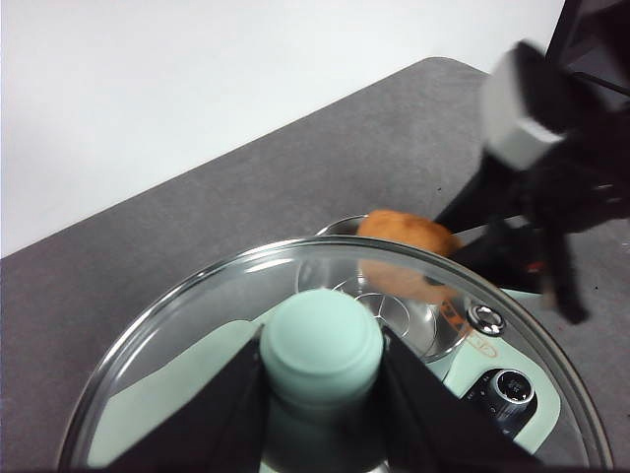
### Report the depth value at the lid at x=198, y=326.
17 cm.

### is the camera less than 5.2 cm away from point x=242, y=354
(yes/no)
No.

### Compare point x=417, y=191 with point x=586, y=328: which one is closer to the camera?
Point x=586, y=328.

